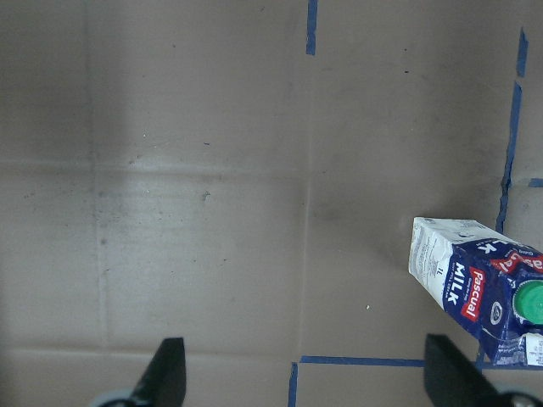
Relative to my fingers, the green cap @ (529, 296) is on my right.
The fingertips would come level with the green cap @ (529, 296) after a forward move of 13 cm.
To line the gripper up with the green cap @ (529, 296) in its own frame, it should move 17 cm to the right and 2 cm down.
